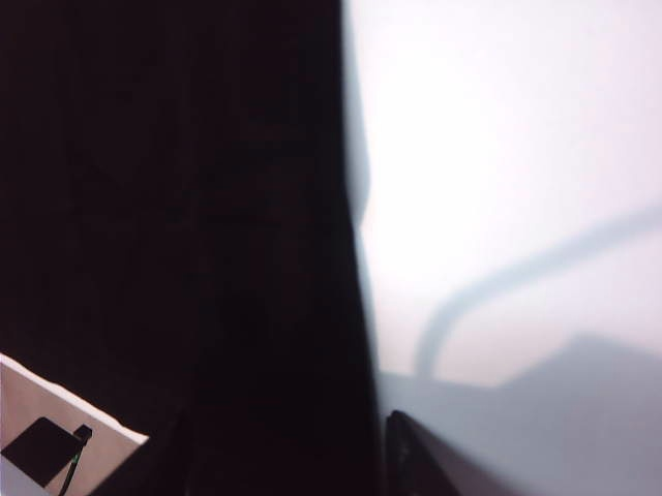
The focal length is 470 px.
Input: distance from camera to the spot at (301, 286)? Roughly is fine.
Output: About 11 centimetres.
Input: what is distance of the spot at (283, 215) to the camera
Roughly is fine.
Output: About 10 centimetres.
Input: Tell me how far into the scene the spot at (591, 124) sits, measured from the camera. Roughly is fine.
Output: About 7 centimetres.
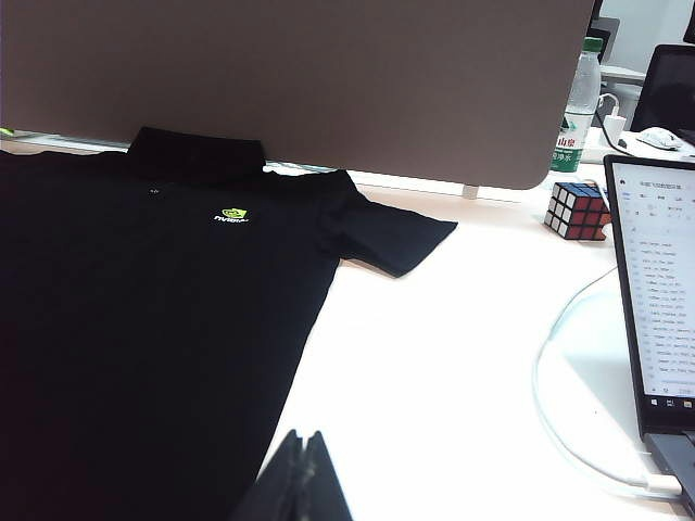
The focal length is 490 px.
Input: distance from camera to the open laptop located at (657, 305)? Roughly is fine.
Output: About 35 centimetres.
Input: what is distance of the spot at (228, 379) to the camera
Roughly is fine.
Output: About 34 centimetres.
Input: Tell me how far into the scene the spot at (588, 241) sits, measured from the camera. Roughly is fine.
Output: About 63 centimetres.
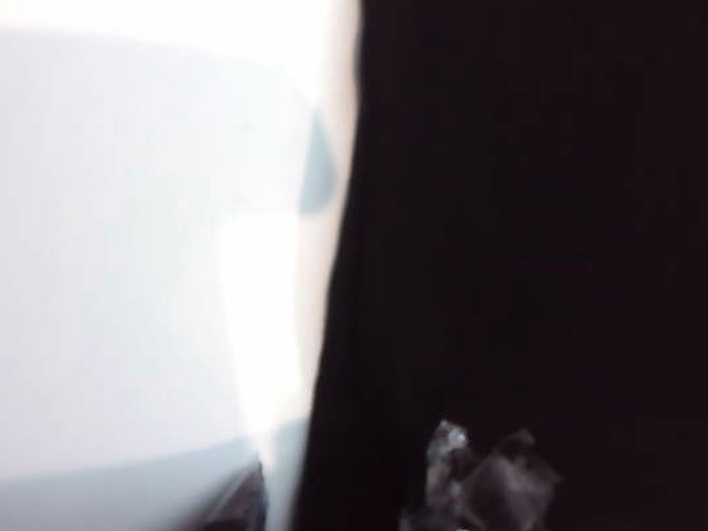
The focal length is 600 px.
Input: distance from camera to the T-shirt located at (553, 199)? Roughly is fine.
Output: About 13 centimetres.
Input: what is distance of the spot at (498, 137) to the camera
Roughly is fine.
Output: About 12 centimetres.
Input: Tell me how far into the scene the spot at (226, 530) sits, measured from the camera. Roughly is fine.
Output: About 8 centimetres.
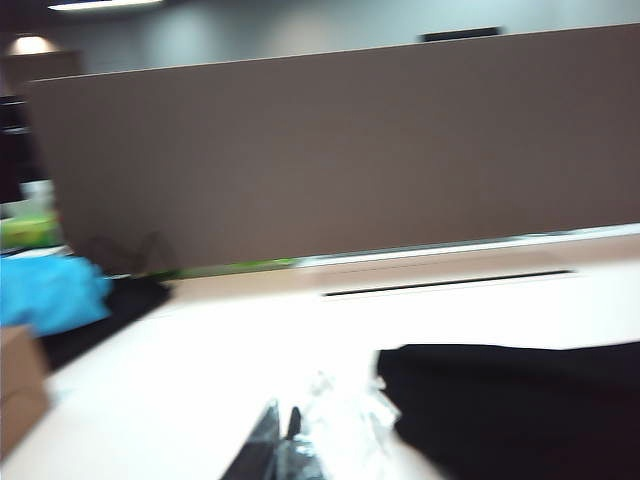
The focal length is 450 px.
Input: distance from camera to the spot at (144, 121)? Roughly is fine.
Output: About 70 centimetres.
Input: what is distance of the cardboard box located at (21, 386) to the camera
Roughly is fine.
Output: About 43 centimetres.
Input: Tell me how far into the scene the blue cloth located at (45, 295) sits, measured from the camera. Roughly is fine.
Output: About 56 centimetres.
